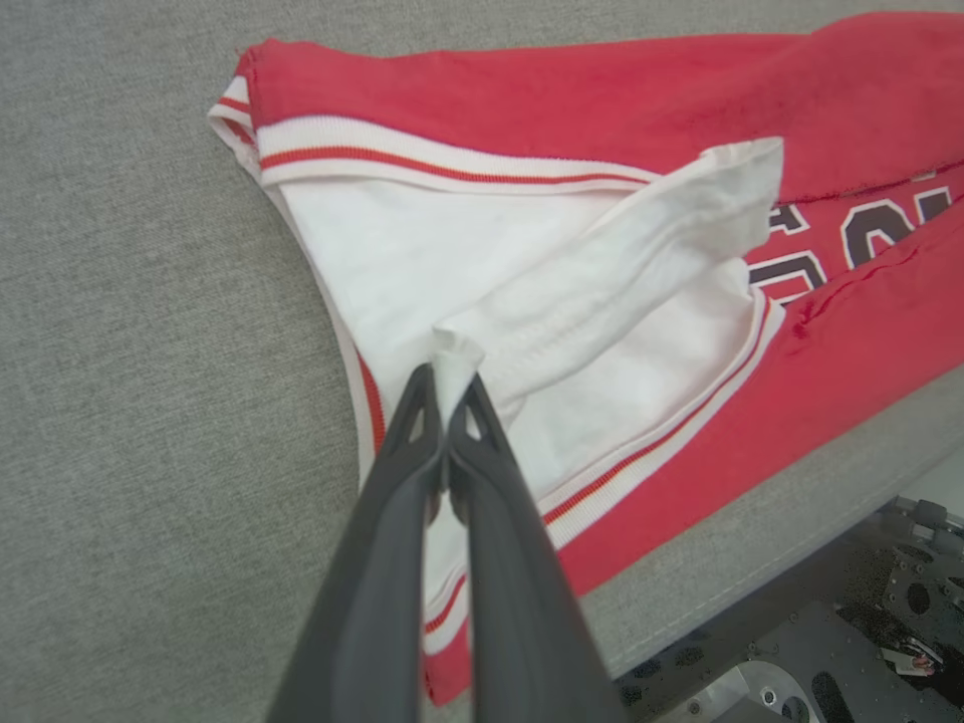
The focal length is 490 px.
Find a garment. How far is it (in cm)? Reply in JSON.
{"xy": [695, 307], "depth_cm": 16.5}
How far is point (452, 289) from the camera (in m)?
0.147
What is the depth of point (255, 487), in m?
0.145
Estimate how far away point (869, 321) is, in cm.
19.1
